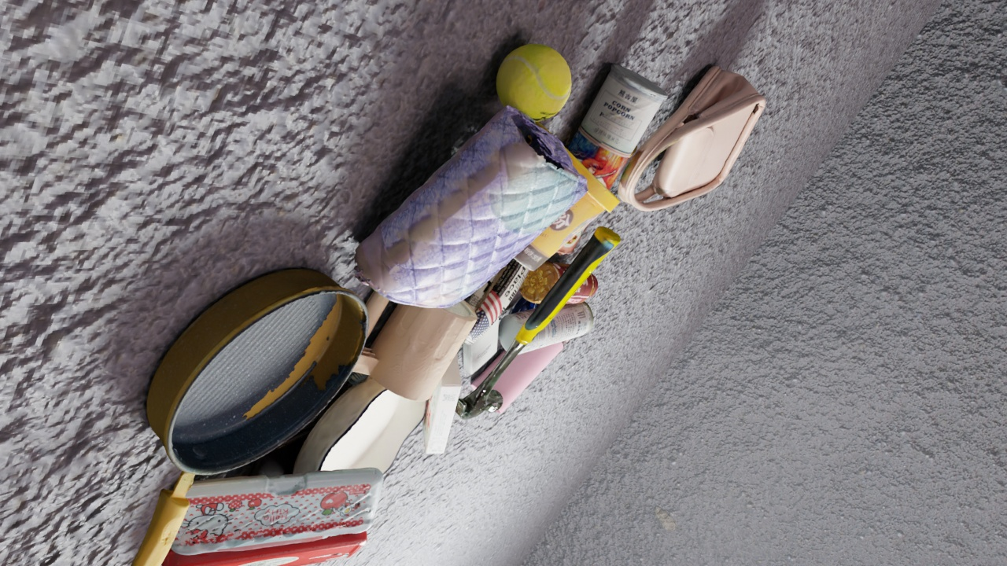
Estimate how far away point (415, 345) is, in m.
0.71
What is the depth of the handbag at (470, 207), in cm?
63.9
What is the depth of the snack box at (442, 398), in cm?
91.1
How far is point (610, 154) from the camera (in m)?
0.80
